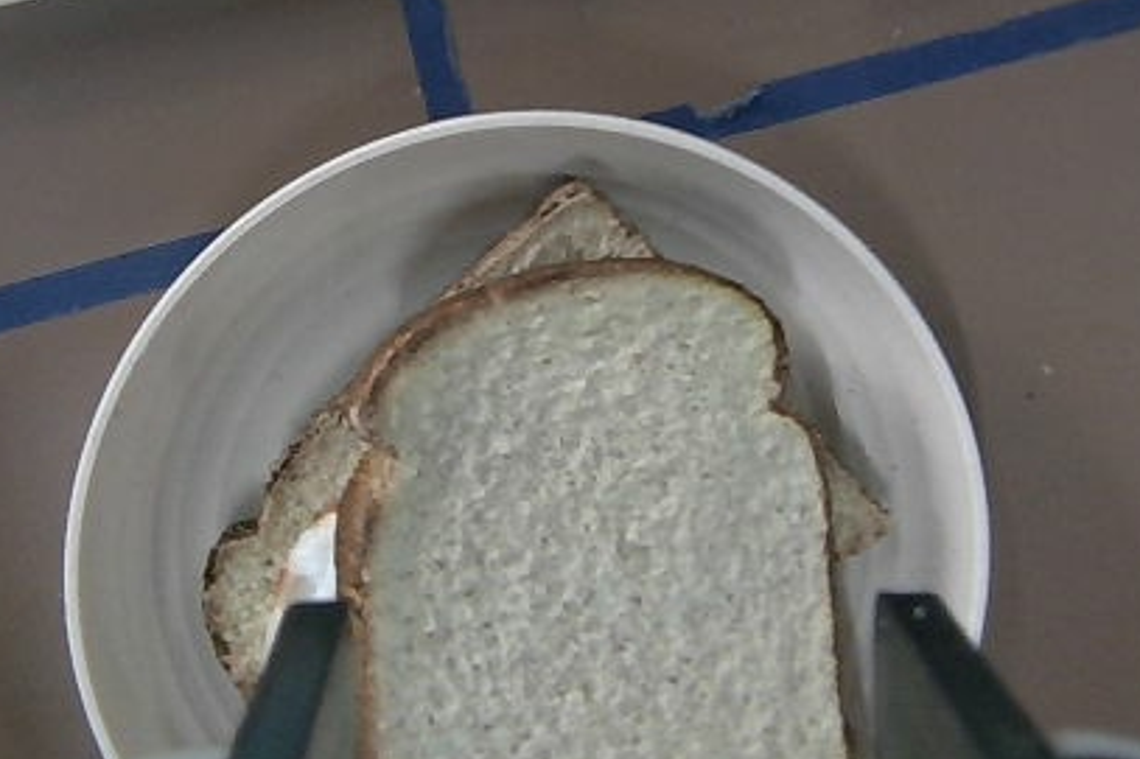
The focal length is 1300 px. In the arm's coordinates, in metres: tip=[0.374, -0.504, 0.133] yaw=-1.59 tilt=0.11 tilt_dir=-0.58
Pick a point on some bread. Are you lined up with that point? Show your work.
Bread: pixel (584, 525)
Spot straight below the gripper: (544, 468)
Error right in the image ≈ 0.007 m
Error up in the image ≈ -0.012 m
Image right, in the arm's axes = (cos(yaw), sin(yaw)) = (cos(-1.59), sin(-1.59)) = (-0.019, -1.000)
Image up, in the arm's axes = (-sin(yaw), cos(yaw)) = (1.000, -0.019)
Move = error right × image right + error up × image up = 0.007 × (-0.019, -1.000) + (-0.012) × (1.000, -0.019) = (-0.012, -0.007) m
Goal = tip + move = (0.374, -0.504) + (-0.012, -0.007) = (0.362, -0.511) m
Length of the move = √((-0.012)² + (-0.007)²) = 0.014 m
Lined up (within 0.02 m)? 0.014 < 0.02, so yes
